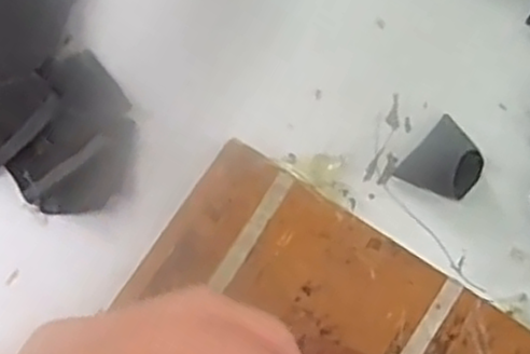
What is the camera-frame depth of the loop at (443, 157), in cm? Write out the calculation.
Opposite edges: (449, 116), (393, 176)
Physical size parallel to the image plane ≈ 4.3 cm
Size in the image = √((449 - 393)² + (176 - 116)²) = 82 px
Focal length ≈ 800 px
Depth = focal length × physical size / size in the image = 800 × 4.3 / 82 = 42.0 cm
